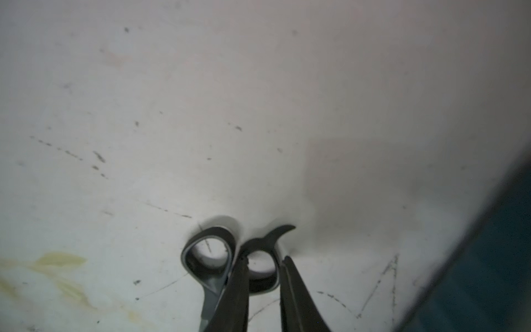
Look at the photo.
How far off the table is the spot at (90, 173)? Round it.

~0 inches

